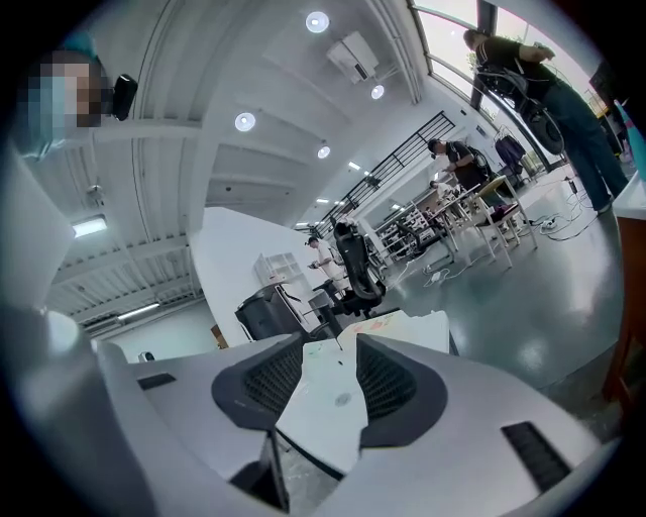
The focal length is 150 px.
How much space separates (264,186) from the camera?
21.090 feet

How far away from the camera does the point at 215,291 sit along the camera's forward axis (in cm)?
179.8

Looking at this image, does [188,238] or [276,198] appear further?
[276,198]

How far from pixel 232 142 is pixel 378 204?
5.904 metres

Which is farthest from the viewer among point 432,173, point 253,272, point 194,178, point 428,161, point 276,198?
point 276,198

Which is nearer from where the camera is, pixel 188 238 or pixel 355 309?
pixel 355 309

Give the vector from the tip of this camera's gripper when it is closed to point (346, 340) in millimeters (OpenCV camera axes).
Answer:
(73, 209, 350)

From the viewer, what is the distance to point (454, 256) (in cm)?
200.8

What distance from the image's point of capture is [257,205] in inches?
281.65

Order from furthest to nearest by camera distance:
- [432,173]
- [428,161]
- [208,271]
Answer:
1. [432,173]
2. [428,161]
3. [208,271]

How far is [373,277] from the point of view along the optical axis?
1.450 m

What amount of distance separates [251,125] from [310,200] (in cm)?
522.8

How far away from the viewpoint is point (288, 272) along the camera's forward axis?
11.469 feet

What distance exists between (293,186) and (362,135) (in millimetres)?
4176

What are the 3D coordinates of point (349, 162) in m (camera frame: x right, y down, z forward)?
(1.138, -4.736, 6.600)

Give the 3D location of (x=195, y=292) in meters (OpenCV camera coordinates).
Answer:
(-3.774, 0.940, 3.549)

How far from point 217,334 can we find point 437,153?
4.472 meters

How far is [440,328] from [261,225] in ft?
13.904

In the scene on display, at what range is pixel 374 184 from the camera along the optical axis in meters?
5.976

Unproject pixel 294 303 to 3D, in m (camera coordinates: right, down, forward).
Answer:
(-0.429, 0.587, 1.976)

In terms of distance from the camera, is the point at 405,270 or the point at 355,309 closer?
the point at 355,309

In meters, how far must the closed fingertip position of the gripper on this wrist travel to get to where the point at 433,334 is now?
0.348

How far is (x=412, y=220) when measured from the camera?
5.404 meters

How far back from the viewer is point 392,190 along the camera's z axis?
5.411 m

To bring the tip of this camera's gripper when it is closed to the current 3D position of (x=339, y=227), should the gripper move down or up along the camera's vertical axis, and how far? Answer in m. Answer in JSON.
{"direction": "up", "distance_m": 0.355}

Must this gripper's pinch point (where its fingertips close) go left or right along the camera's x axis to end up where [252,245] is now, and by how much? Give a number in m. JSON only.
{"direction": "left", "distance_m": 1.742}

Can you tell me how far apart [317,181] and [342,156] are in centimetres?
179.9
